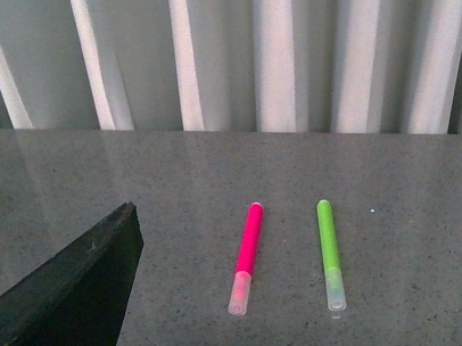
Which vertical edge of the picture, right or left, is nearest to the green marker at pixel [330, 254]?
right
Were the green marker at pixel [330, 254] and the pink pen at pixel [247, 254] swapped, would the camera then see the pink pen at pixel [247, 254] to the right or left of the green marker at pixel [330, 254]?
right
